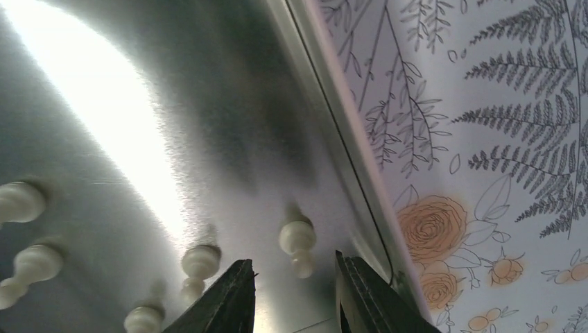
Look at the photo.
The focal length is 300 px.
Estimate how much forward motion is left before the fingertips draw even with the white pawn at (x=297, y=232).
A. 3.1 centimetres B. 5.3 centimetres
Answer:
A.
